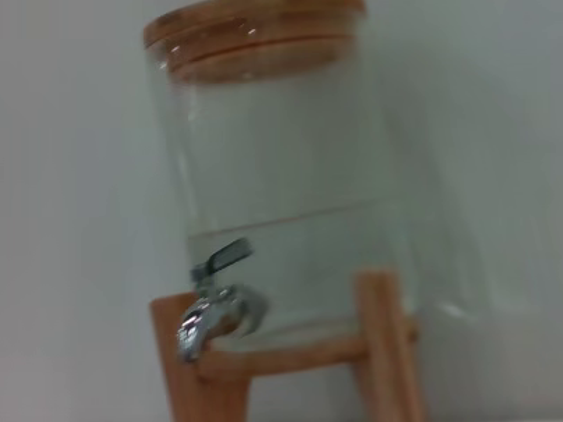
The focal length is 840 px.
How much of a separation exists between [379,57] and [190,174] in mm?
188

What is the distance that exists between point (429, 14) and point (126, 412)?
1.581ft

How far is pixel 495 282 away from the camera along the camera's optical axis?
620mm

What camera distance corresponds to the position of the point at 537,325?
0.607 m

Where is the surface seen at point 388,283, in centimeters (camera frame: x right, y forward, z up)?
(6.1, 48.0, -4.2)

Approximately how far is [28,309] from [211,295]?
442mm

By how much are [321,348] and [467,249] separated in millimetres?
178

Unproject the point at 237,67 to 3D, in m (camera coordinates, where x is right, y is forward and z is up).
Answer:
(-0.027, 0.520, 0.088)

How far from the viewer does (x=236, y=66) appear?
1.707 feet

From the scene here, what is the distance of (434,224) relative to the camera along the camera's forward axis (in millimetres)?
638

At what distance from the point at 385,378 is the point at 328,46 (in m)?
0.208

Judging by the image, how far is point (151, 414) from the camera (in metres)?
0.823

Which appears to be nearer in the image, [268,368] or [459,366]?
[268,368]

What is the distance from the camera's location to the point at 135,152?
0.786 metres

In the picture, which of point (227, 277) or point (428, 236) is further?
point (428, 236)

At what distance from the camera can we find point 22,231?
0.881m

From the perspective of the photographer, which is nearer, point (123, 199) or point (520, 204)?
point (520, 204)

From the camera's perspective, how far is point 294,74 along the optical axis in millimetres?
523

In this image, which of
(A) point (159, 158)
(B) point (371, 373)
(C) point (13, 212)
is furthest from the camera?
(C) point (13, 212)

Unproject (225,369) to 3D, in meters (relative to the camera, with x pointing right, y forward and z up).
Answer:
(-0.034, 0.527, -0.098)

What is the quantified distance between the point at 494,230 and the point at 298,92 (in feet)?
0.636

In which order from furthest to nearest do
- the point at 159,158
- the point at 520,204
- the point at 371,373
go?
the point at 159,158, the point at 520,204, the point at 371,373

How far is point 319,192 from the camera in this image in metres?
0.522
